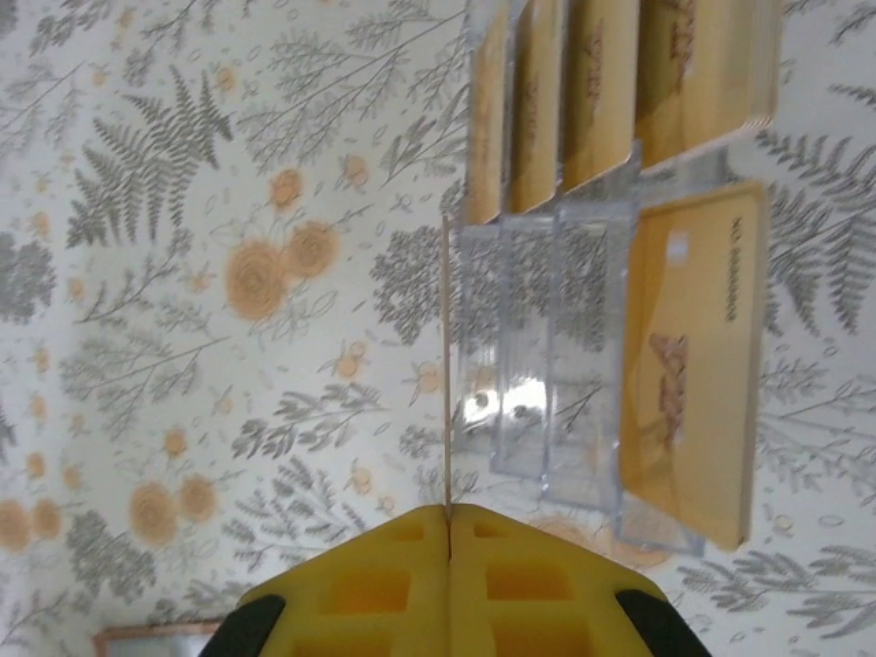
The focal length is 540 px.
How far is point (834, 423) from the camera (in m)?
0.211
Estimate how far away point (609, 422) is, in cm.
24.1
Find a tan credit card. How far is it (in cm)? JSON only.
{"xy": [698, 256], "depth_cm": 14.5}
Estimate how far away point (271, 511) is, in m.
0.311
